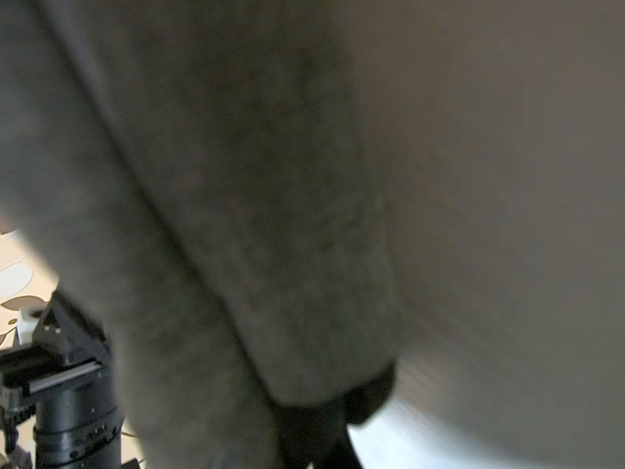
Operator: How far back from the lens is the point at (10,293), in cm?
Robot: 53.7 centimeters.
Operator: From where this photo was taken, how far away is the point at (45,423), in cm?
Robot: 22.1 centimeters.
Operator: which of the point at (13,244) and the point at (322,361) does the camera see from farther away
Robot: The point at (13,244).
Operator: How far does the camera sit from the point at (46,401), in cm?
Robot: 21.6 centimeters.
